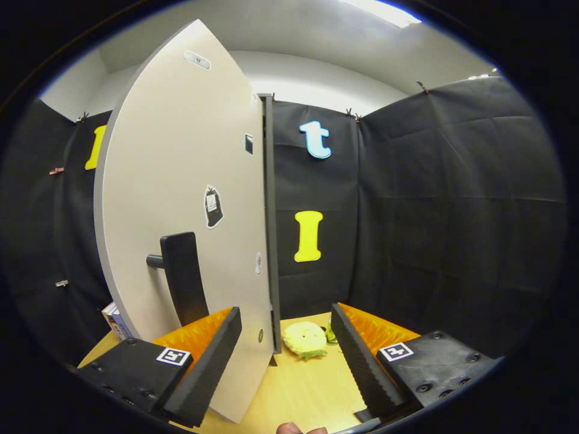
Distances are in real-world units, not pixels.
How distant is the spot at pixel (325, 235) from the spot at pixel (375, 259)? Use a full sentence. In the real scene, the spot at pixel (375, 259) and the spot at pixel (325, 235) are separated by 34.6 cm, point to point.
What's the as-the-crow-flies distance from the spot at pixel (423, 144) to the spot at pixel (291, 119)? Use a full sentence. The direct distance between the spot at pixel (423, 144) and the spot at pixel (291, 119) works out to 71.0 cm.
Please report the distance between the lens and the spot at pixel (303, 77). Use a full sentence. The spot at pixel (303, 77) appears at a camera distance of 102.5 cm.
